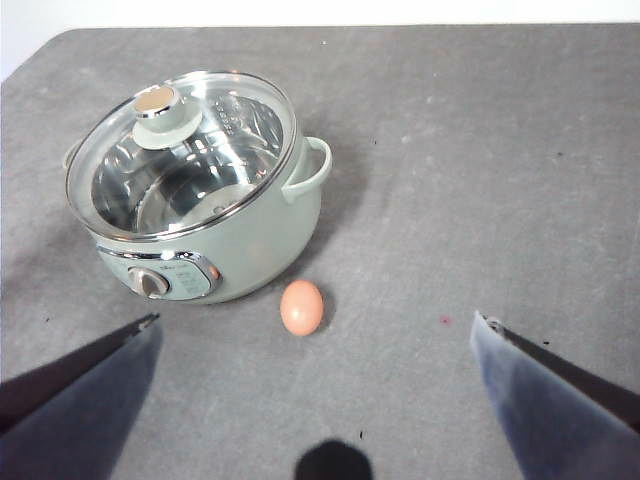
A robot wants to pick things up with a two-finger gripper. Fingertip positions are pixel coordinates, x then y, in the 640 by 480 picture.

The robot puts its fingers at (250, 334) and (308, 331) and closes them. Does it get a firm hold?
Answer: No

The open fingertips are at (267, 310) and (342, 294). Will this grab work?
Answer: Yes

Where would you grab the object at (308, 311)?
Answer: [[276, 316], [334, 313]]

